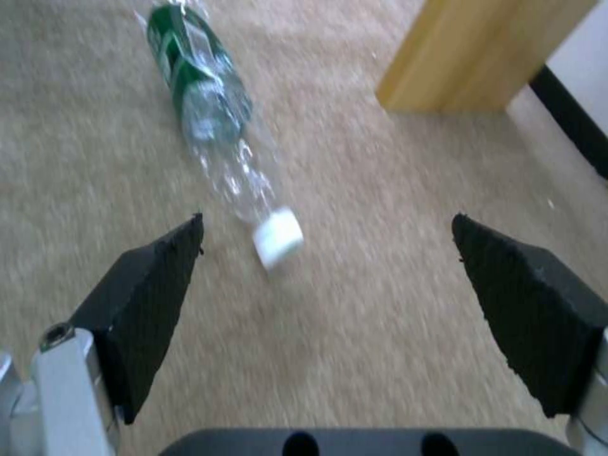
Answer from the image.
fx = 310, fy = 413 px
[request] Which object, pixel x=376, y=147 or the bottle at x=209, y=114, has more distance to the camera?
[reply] pixel x=376, y=147
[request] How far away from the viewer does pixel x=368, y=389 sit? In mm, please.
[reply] 212 mm
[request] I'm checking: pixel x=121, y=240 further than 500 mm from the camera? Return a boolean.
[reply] false
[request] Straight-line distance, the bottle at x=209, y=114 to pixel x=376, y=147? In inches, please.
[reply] 7.8 in
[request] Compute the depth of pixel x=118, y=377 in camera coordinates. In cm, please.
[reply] 7.0 cm
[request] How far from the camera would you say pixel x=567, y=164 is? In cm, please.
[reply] 58.3 cm
